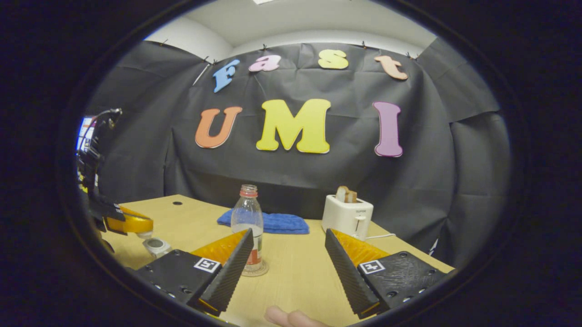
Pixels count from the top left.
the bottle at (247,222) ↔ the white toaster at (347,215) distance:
31.1 centimeters
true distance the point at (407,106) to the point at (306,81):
59.4 centimeters
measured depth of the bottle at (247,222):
24.4 centimeters
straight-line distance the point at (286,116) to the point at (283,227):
60.0 centimeters
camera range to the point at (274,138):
72.4 centimeters
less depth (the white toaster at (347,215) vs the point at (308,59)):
the white toaster at (347,215)
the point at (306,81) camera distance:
72.6 centimeters
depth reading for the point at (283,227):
52.9 centimeters
